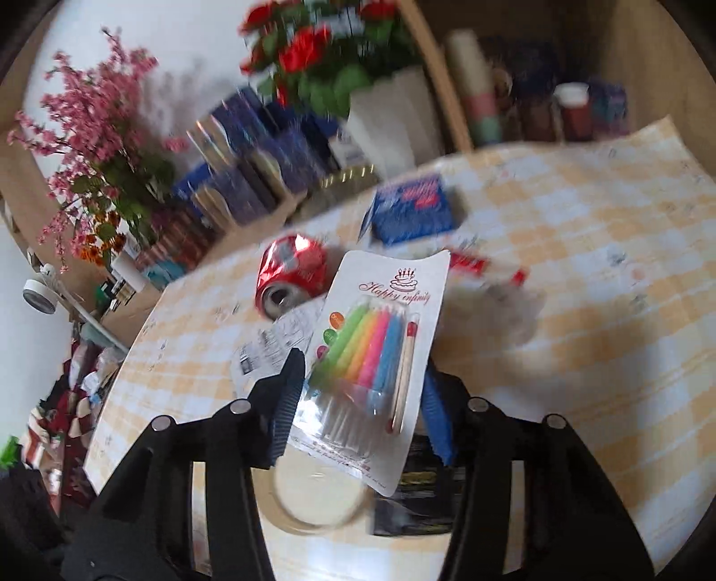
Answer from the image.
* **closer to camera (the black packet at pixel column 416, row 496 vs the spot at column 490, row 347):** black packet at pixel column 416, row 496
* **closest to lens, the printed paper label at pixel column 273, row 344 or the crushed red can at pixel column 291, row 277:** printed paper label
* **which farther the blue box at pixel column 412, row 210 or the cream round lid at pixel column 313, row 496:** blue box
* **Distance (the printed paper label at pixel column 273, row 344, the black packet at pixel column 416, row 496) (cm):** 15.5
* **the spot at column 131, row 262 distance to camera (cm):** 89.4
